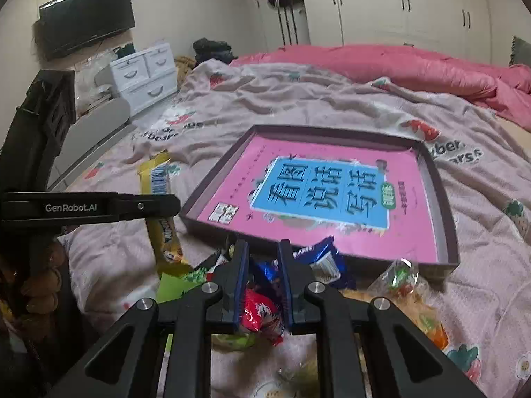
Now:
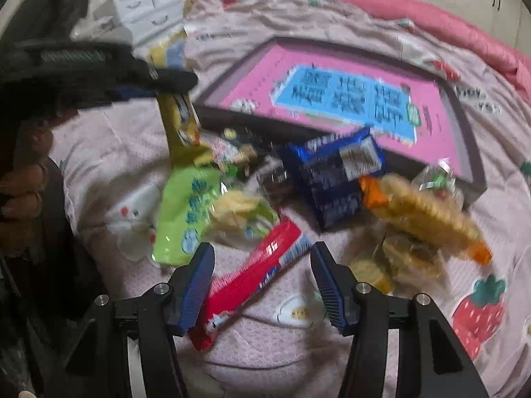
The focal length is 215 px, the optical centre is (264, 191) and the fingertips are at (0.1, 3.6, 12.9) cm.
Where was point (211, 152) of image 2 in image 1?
[192, 269]
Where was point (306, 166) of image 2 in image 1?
[273, 281]
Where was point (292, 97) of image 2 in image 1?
[269, 198]
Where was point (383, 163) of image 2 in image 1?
[343, 273]
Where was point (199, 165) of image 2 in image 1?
[183, 279]
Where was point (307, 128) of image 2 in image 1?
[275, 242]
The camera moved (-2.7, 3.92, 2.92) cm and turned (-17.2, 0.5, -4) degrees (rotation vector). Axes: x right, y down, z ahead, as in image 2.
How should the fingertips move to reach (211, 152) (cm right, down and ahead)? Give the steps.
Same point in image 1: (192, 269)
Lens distortion: too large to triangulate
Depth ≈ 17.1 cm
Right of the camera = (x - centre x) × depth / focal length = (211 - 264) × 17.1 / 215 = -4.2 cm
Down from the camera = (y - centre y) × depth / focal length = (152 - 191) × 17.1 / 215 = -3.1 cm
From the fingertips = (right, down, depth) - fingertips = (-4.2, -3.1, 17.1) - (0.1, 3.6, 12.9) = (-4.3, -6.7, 4.2) cm
Between the fingers? no
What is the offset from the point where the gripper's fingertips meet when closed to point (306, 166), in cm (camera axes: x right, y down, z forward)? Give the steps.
Same point in image 1: (273, 281)
Lens distortion: too large to triangulate
Depth ≈ 13.5 cm
Right of the camera = (x - centre x) × depth / focal length = (306 - 264) × 13.5 / 215 = 2.6 cm
Down from the camera = (y - centre y) × depth / focal length = (166 - 191) × 13.5 / 215 = -1.6 cm
From the fingertips = (right, down, depth) - fingertips = (2.6, -1.6, 13.5) - (0.1, 3.6, 12.9) = (2.5, -5.2, 0.6) cm
Between the fingers? no
